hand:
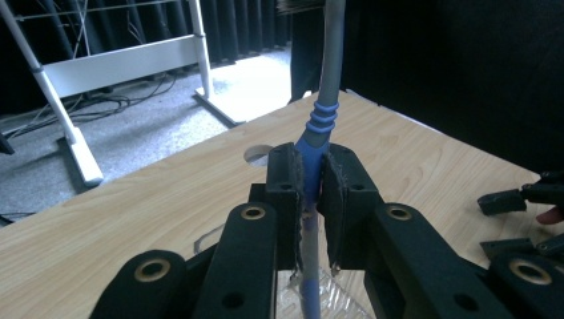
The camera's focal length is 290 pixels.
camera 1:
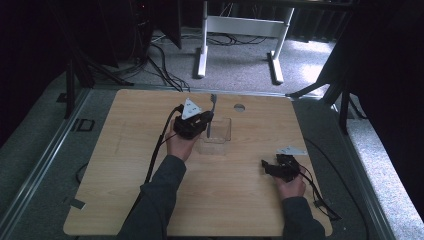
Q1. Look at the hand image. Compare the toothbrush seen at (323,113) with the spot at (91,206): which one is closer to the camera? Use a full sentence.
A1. Out of the toothbrush seen at (323,113) and the spot at (91,206), closest to the camera is the toothbrush seen at (323,113).

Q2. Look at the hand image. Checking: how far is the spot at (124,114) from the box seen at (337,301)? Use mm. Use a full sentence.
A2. The spot at (124,114) and the box seen at (337,301) sit about 1666 mm from each other.

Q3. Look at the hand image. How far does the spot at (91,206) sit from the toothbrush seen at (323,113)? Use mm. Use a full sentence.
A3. The distance of the toothbrush seen at (323,113) from the spot at (91,206) is about 337 mm.

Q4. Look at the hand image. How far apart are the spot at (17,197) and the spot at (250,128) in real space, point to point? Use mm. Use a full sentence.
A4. The spot at (250,128) lies at a distance from the spot at (17,197) of about 1206 mm.

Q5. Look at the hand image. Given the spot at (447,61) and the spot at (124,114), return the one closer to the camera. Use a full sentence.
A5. Between the spot at (124,114) and the spot at (447,61), the nearer to the camera turns out to be the spot at (447,61).

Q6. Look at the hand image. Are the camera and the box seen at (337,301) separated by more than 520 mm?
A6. no

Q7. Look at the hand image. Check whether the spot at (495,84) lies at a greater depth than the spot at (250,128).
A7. yes

